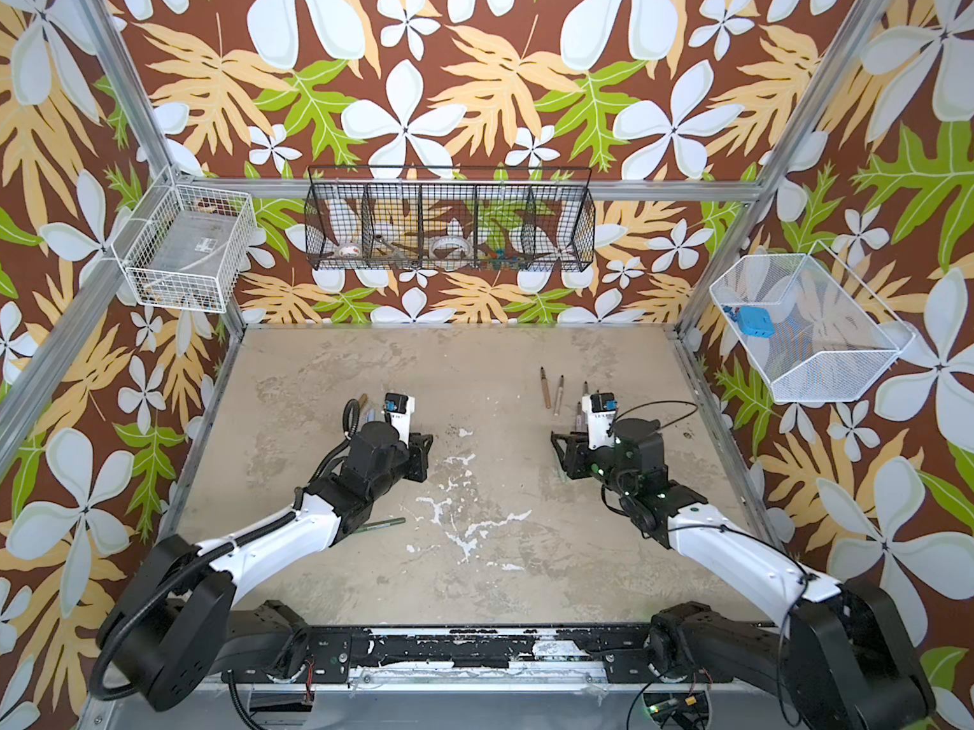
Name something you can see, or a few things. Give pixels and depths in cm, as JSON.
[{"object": "black base rail", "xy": [610, 657], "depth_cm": 75.2}, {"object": "white wire basket", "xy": [186, 247], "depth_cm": 86.9}, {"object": "blue object in basket", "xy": [753, 321], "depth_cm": 87.2}, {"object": "white mesh basket", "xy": [831, 336], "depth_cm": 79.3}, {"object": "black wire basket", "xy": [369, 218], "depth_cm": 97.9}]
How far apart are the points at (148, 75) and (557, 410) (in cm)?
100.2
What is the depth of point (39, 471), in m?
0.637
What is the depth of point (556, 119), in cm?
85.4
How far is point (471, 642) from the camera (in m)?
0.774
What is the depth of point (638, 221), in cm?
102.0
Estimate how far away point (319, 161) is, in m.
0.916
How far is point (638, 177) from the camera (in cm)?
94.3
